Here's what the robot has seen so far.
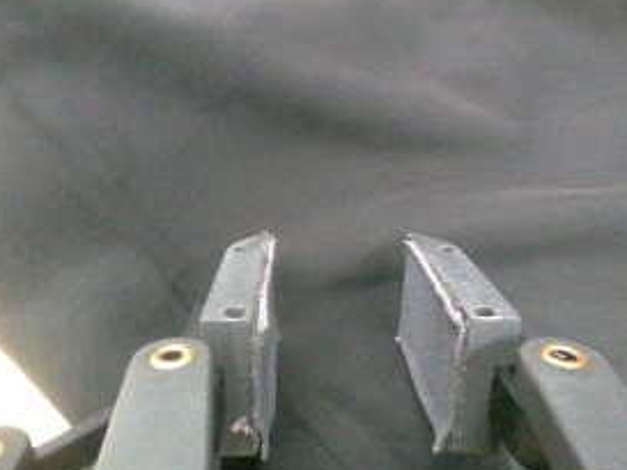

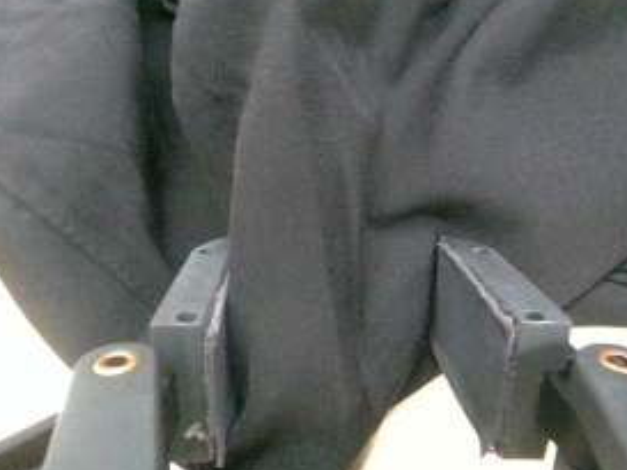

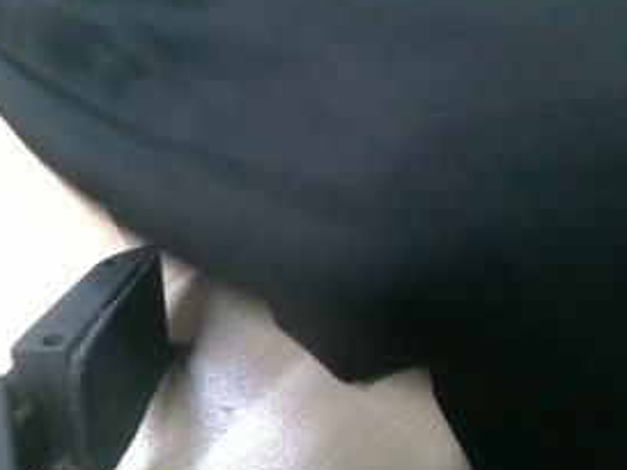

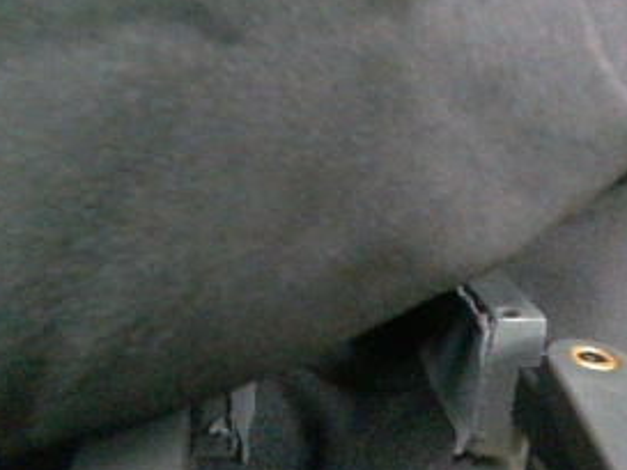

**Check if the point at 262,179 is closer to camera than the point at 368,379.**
yes

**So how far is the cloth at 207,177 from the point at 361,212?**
2.1 cm

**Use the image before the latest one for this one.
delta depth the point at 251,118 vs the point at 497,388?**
3.6 cm

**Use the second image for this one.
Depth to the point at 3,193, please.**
9.8 cm

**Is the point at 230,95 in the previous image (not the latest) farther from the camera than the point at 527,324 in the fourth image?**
yes

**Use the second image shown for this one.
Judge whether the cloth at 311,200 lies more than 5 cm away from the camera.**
yes

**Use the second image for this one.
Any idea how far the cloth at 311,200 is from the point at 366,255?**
2.0 cm

